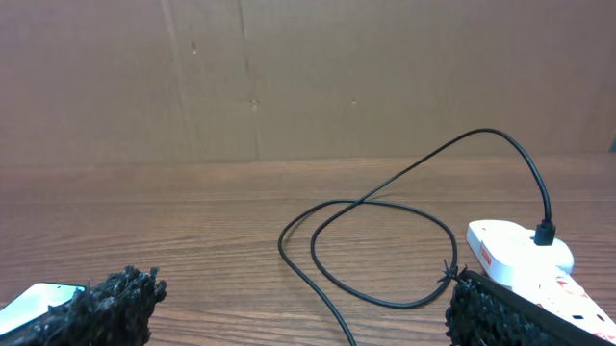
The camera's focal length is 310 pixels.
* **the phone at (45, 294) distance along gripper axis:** 0.178 m
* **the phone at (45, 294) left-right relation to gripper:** Left
